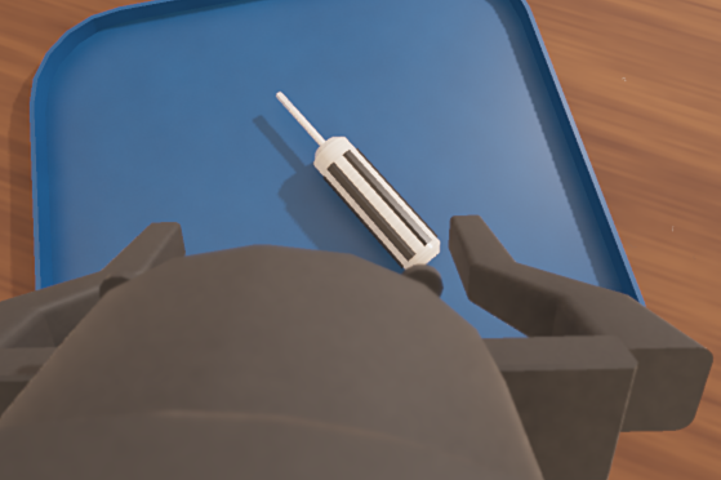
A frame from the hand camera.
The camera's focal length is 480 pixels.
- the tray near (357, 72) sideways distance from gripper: right by 1.1 centimeters
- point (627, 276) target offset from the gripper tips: right by 12.1 centimeters, down by 5.4 centimeters, forward by 6.7 centimeters
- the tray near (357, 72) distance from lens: 23.1 centimeters
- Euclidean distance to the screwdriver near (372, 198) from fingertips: 8.2 centimeters
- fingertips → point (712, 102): 22.1 centimeters
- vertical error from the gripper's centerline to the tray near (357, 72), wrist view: up by 1.8 centimeters
